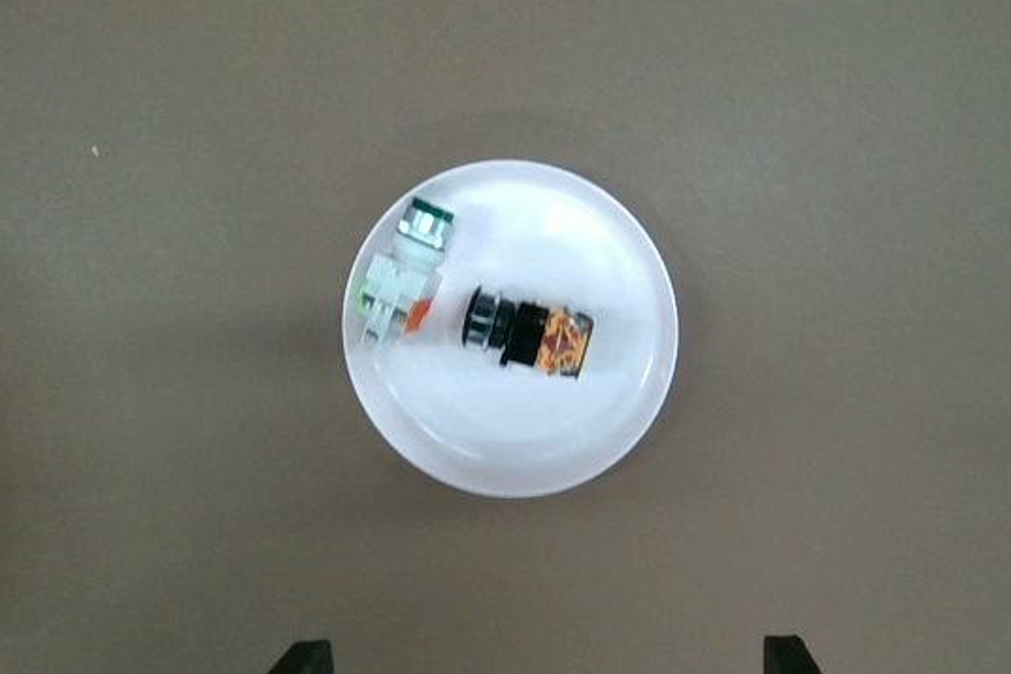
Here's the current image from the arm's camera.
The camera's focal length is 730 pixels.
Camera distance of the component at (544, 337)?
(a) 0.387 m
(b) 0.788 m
(a) 0.387 m
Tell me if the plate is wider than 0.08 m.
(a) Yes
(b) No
(a) Yes
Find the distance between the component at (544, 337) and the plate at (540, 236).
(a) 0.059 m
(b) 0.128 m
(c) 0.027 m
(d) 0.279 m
(a) 0.059 m
